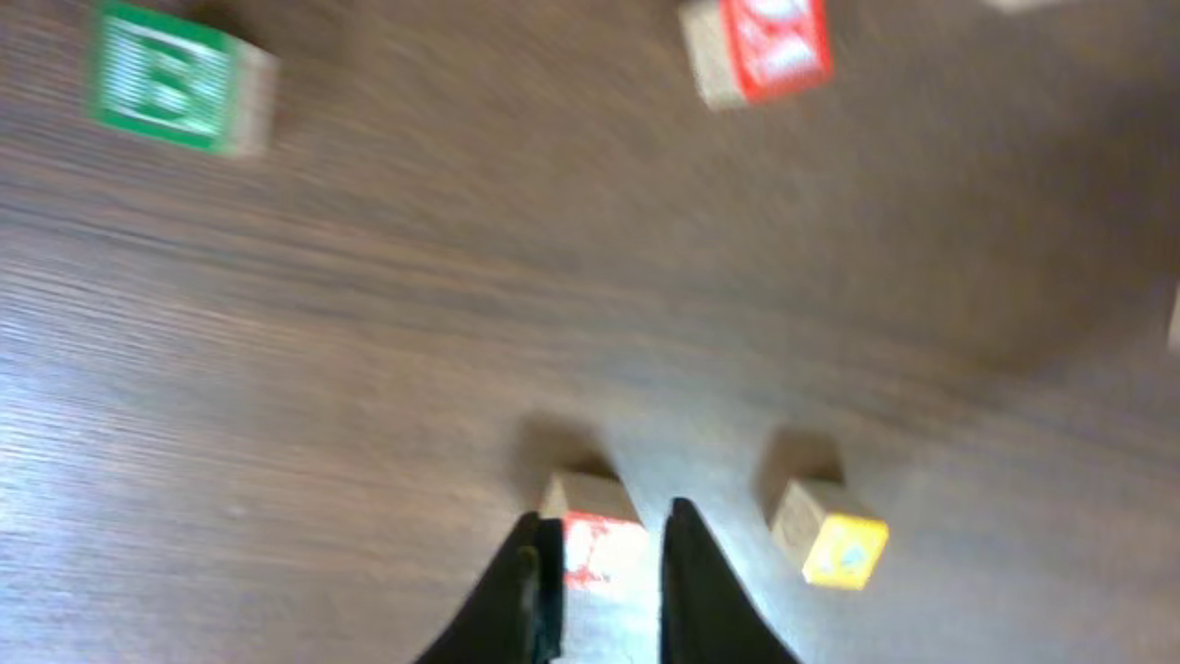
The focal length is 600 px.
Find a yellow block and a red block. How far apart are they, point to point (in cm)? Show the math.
Yellow block: at (834, 546), depth ≈ 23.9 cm
Red block: at (760, 45), depth ≈ 17.5 cm
Gap across the image ≈ 17.7 cm
Depth gap = 23.9 − 17.5 = 6.4 cm
Total distance = √(gap across the image² + depth gap²) = √(17.7² + 6.4²) = 18.8 cm
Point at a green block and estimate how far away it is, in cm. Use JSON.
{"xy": [176, 74], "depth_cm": 15.0}
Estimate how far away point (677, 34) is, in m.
0.199
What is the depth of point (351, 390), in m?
0.213
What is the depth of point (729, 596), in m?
0.065
